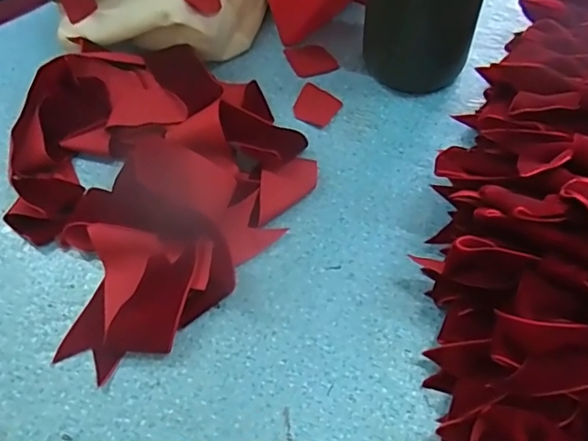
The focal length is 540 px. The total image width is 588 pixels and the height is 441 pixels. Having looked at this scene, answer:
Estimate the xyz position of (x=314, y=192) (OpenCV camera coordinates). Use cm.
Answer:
(1.4, -2.0, 38.3)

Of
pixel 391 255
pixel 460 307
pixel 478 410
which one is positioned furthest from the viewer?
pixel 391 255

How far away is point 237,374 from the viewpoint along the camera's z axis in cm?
31.9

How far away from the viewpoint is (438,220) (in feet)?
1.192

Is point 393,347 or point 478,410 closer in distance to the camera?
point 478,410

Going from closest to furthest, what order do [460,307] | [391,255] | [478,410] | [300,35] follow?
[478,410]
[460,307]
[391,255]
[300,35]

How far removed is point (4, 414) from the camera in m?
0.313

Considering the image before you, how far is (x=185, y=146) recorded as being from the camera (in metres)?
0.364

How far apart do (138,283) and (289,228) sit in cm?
10.4

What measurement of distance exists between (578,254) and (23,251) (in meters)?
0.341

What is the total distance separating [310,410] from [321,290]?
7.4cm

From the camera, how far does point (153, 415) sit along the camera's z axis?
30.8 cm

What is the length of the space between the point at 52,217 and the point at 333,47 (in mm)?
260

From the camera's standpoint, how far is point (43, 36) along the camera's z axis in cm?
48.1

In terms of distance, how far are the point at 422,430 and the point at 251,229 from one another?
0.161 m

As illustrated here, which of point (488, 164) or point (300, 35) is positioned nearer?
point (488, 164)

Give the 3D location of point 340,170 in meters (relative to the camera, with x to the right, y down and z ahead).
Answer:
(0.033, -0.036, 0.391)

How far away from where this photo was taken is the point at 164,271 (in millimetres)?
340

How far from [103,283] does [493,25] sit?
374 mm

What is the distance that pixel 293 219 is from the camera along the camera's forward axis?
0.372 m

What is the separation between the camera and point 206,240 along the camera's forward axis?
0.337 metres

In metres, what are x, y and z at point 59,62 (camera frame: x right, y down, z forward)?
(-0.175, -0.118, 0.407)

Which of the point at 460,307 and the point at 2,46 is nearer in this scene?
the point at 460,307
